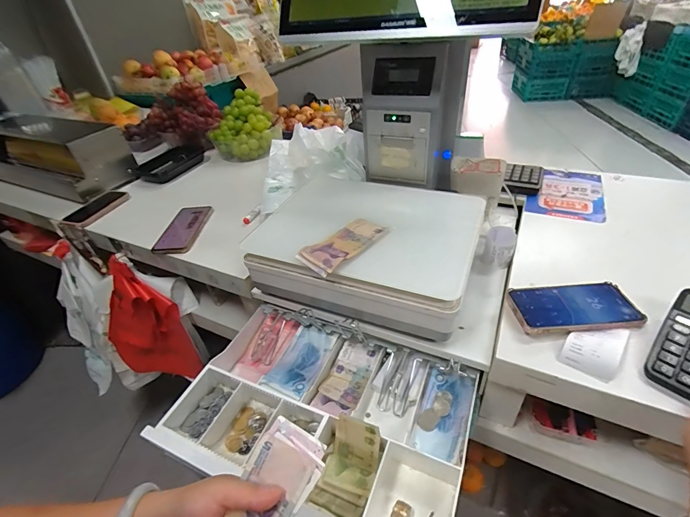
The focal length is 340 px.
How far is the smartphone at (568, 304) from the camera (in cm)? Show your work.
Edges: (513, 312), (634, 304)
True size across the line of sight ≈ 16.5 cm
Size in the image = √((634 - 513)² + (312 - 304)²) = 121 px
Distance = focal length × true size / size in the image = 340 × 16.5 / 121 = 46.4 cm
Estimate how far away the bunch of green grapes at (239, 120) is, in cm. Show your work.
Edges: (259, 97), (220, 154)
True size across the line of sight ≈ 20.6 cm
Size in the image = √((259 - 220)² + (154 - 97)²) = 69 px
Distance = focal length × true size / size in the image = 340 × 20.6 / 69 = 101.5 cm
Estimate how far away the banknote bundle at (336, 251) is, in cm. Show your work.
Edges: (308, 266), (374, 223)
True size across the line of sight ≈ 11.4 cm
Size in the image = √((374 - 308)² + (266 - 223)²) = 79 px
Distance = focal length × true size / size in the image = 340 × 11.4 / 79 = 49.1 cm
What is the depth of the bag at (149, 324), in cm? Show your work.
Edges: (114, 255), (166, 373)
True size across the line of sight ≈ 32.1 cm
Size in the image = √((166 - 114)² + (373 - 255)²) = 129 px
Distance = focal length × true size / size in the image = 340 × 32.1 / 129 = 84.6 cm
